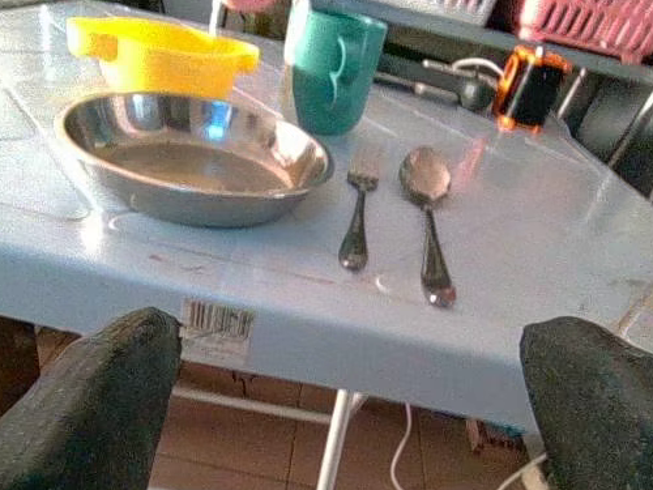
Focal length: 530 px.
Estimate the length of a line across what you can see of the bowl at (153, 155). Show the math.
True size ≈ 14.7 cm
Edge pixels: (60, 142), (326, 179)
Size in pixels = √((326 − 60)² + (179 − 142)²) = 269 px
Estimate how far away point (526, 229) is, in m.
0.396
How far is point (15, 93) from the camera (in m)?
0.409
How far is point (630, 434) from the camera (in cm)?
6.9
